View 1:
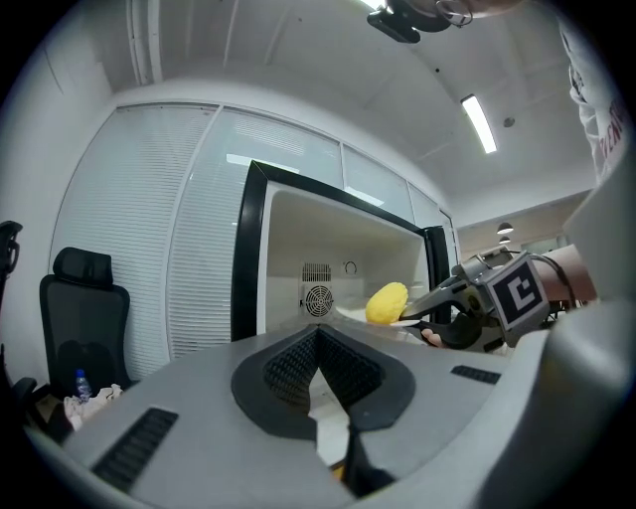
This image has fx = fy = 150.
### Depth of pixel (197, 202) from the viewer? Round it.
25 inches

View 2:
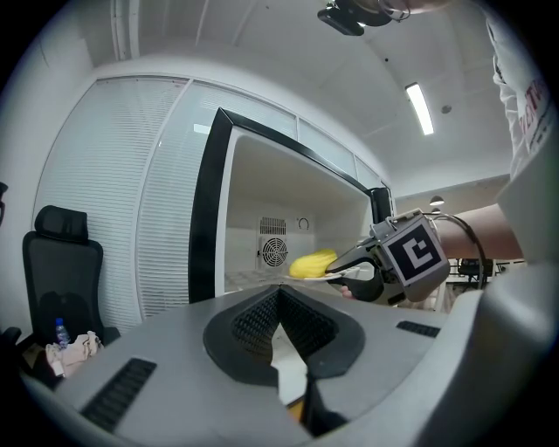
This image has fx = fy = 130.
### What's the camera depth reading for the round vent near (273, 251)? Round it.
14 inches

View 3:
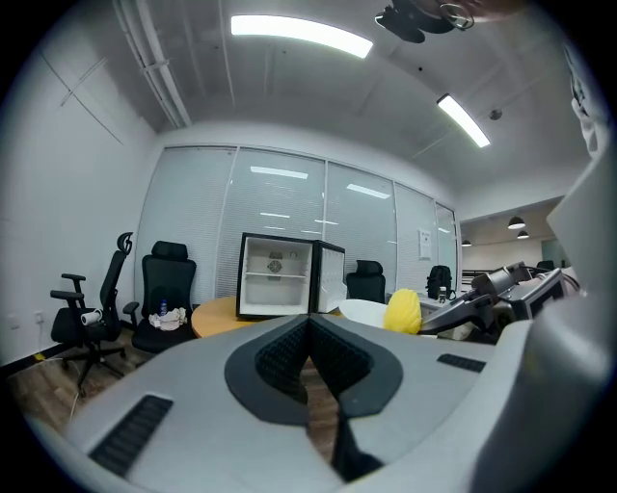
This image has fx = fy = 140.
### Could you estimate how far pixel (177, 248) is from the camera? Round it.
43 inches

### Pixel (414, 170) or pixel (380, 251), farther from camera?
Pixel (414, 170)

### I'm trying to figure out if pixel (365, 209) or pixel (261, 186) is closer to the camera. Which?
Pixel (261, 186)

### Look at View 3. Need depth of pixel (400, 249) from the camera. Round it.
71 inches

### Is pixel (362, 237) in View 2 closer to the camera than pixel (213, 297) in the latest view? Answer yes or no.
Yes

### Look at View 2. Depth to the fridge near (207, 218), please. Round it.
4 inches

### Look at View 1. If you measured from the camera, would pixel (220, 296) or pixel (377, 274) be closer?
Pixel (377, 274)

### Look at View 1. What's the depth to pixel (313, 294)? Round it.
14 inches

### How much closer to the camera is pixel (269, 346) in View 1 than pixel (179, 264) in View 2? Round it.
20 inches

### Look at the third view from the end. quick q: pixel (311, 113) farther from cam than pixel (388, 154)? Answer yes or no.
No

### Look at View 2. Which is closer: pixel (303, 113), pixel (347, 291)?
Pixel (347, 291)

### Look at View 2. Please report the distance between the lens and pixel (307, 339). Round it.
3 inches

